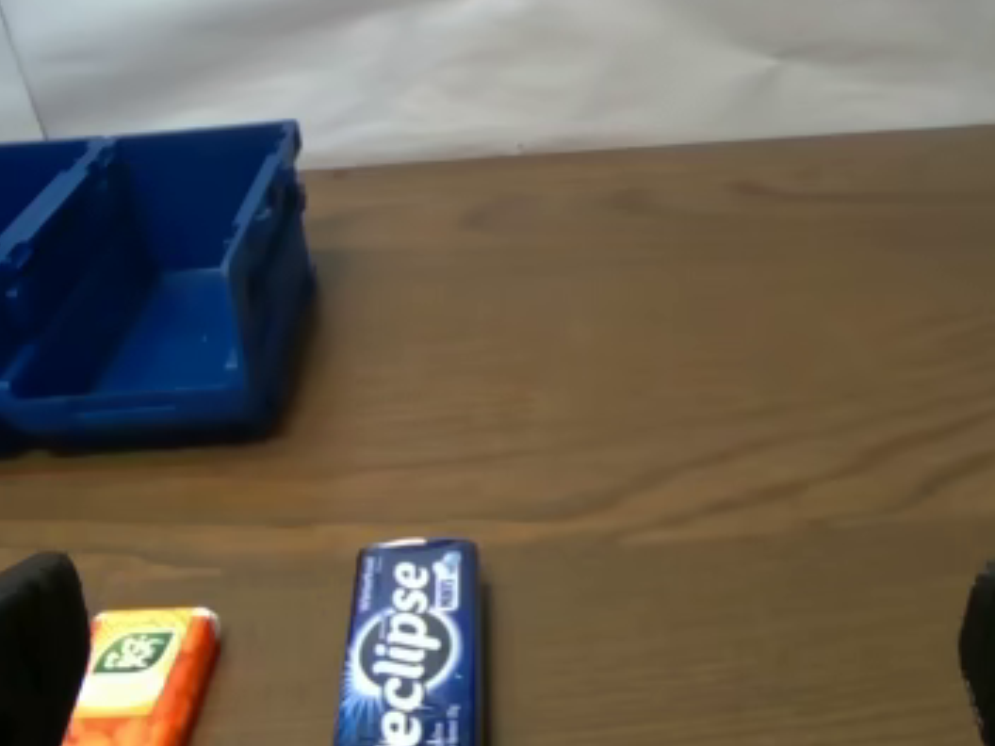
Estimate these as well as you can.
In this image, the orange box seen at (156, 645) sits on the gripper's left.
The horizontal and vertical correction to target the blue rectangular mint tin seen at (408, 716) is 3.5 centimetres left and 14.7 centimetres down.
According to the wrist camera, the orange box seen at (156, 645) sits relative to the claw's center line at 15.7 centimetres down.
